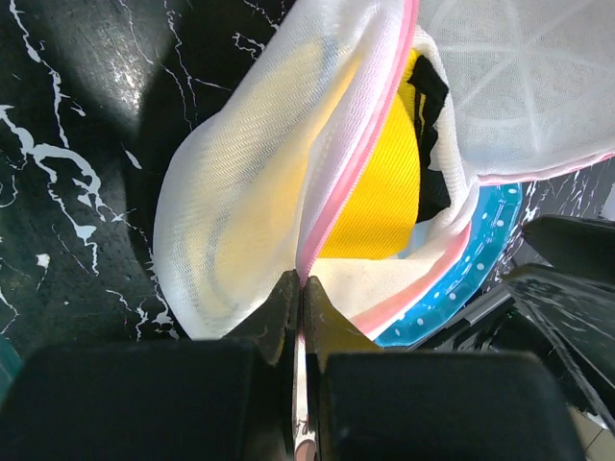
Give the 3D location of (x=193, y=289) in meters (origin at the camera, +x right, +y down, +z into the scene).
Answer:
(-0.056, 0.027, 0.183)

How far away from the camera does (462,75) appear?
21.2cm

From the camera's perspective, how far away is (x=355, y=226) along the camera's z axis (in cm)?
18.5

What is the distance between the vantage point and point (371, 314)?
0.199 m

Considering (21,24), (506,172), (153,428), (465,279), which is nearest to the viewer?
(153,428)

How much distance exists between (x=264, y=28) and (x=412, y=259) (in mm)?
140

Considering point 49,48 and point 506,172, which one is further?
point 506,172

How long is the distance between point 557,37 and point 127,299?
263 mm

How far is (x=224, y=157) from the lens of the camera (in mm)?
160

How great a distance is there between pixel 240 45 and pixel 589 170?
1.683ft

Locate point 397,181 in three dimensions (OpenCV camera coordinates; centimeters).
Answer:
(4.3, -2.6, 18.1)

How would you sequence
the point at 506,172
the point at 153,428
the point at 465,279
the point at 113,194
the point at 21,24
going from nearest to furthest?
the point at 153,428 → the point at 21,24 → the point at 113,194 → the point at 506,172 → the point at 465,279

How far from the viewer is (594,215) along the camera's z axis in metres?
0.594

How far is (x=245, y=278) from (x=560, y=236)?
0.432 ft

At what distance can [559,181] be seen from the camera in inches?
17.71

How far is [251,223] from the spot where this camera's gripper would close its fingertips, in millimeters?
38

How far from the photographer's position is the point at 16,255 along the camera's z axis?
0.157 metres

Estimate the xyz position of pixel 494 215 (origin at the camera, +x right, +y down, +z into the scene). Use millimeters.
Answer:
(180, -18, 362)

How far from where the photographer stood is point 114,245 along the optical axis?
17.9cm

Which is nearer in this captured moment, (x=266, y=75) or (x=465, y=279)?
(x=266, y=75)

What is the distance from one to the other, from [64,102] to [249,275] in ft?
0.331

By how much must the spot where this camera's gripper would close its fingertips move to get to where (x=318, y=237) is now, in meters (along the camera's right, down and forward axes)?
(0.005, -0.018, -0.017)

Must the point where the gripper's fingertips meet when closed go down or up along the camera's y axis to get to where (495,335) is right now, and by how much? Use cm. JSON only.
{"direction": "down", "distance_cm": 12.3}

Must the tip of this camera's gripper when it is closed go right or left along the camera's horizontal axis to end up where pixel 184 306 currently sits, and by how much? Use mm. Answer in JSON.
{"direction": "left", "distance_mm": 61}

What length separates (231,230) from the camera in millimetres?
171

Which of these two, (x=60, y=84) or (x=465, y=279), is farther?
(x=465, y=279)

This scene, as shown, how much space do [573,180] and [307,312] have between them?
506mm
